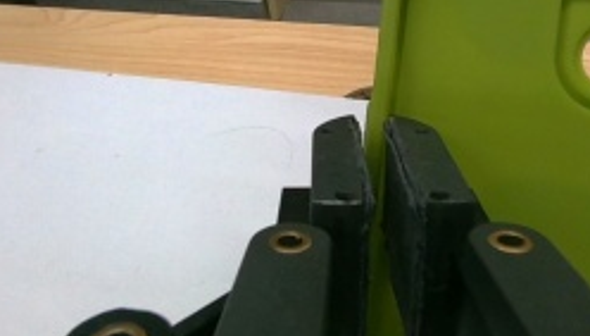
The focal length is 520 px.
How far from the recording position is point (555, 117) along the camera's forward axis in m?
0.106

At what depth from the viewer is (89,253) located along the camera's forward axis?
0.208 meters

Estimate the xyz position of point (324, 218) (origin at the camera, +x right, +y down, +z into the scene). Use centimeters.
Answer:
(0.5, 0.7, 7.7)

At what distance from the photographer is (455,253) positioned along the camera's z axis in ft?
0.245

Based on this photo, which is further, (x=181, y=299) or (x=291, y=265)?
(x=181, y=299)

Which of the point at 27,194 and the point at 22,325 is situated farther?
the point at 27,194

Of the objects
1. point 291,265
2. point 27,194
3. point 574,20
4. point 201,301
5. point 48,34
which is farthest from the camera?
point 48,34

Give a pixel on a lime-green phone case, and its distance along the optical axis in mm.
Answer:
(586, 177), 106 mm

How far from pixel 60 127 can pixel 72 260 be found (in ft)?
0.283

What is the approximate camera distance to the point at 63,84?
0.291 meters

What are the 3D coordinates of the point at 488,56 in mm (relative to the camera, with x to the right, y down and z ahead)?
(41, -24, 106)

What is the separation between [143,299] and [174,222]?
0.034 metres

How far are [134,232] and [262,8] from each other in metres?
1.340

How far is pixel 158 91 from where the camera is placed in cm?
27.6

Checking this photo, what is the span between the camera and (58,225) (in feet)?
0.722

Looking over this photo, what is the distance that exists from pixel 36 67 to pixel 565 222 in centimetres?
29.5

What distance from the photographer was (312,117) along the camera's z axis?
0.810 feet

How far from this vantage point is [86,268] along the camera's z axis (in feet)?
0.669
